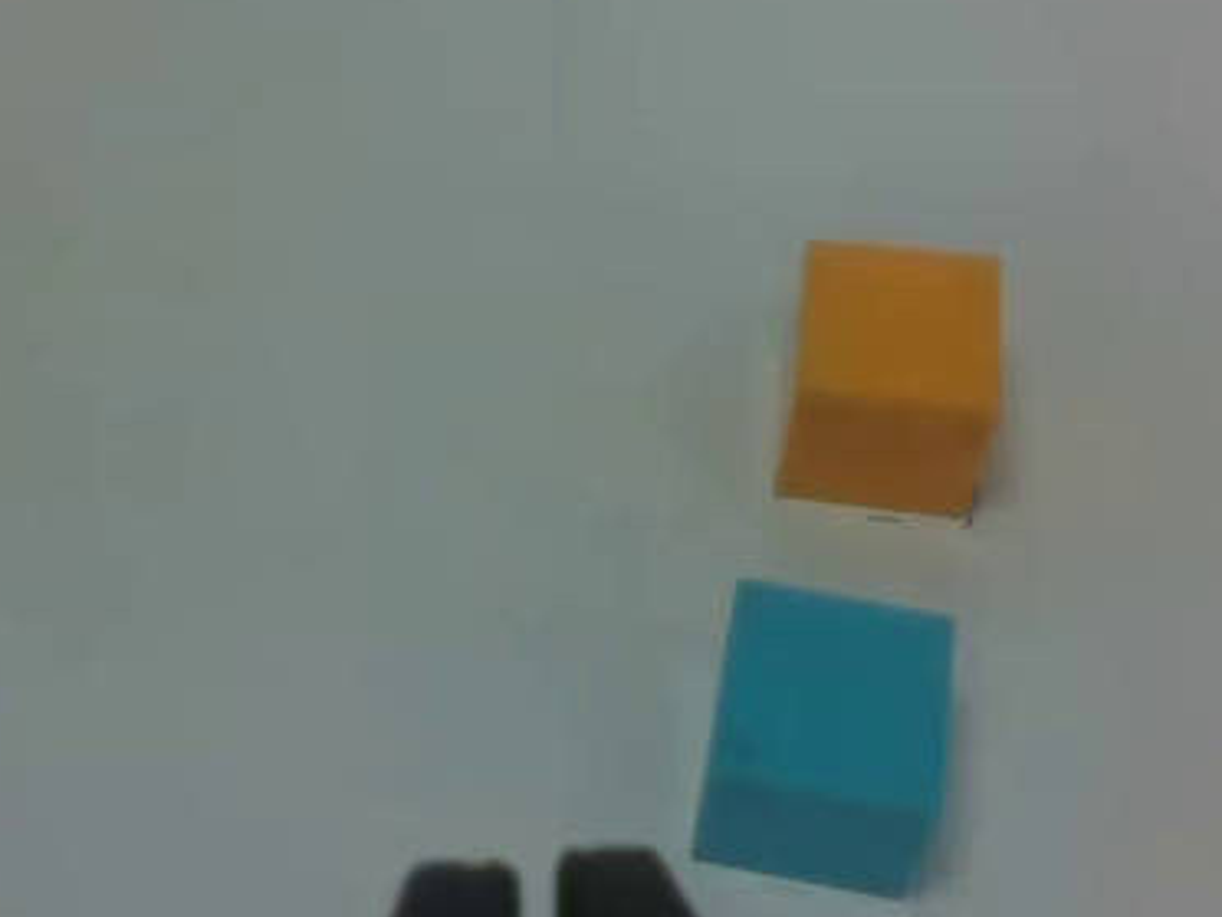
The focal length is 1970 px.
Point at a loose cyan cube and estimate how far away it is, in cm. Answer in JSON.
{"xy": [826, 734], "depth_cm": 35.2}
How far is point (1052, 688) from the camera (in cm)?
39.7
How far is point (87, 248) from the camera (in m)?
0.465
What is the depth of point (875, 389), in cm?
39.3
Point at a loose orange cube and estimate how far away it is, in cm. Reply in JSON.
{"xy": [898, 366], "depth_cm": 39.6}
